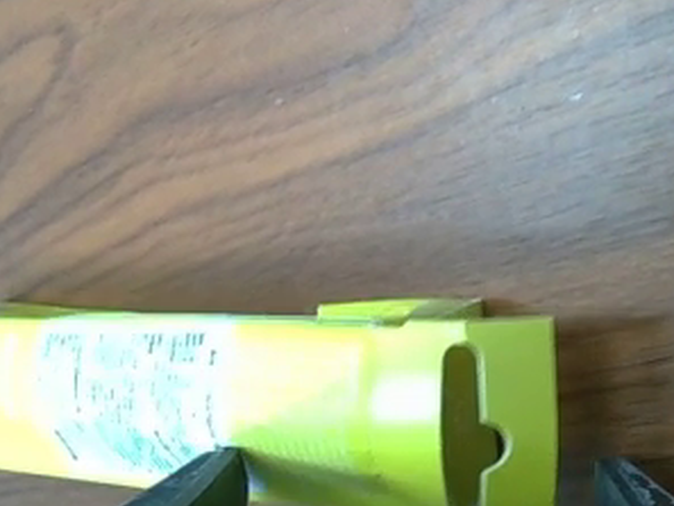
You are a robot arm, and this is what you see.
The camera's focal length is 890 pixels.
**closest to cam between the spot at pixel (280, 293) and the spot at pixel (3, 194)?**
The spot at pixel (280, 293) is in front.

**For this image, determine the depth of the spot at pixel (148, 41).**
The spot at pixel (148, 41) sits about 8.2 inches away.

**By what amount is the spot at pixel (48, 94) deeper than the spot at pixel (87, 423)?**
Roughly 2.6 inches farther from the camera.

**Camera distance of the spot at pixel (26, 105)?**
It's roughly 9.4 inches from the lens.

**What's the as-the-crow-flies distance from the spot at pixel (48, 94) to the spot at pixel (26, 105)?**
Around 0.4 inches.

**distance from camera to the spot at pixel (563, 230)?**
The spot at pixel (563, 230) sits about 5.9 inches away.

**How far apart are the spot at pixel (3, 194) and the spot at pixel (280, 293) in real space, point to point?**
3.8 inches

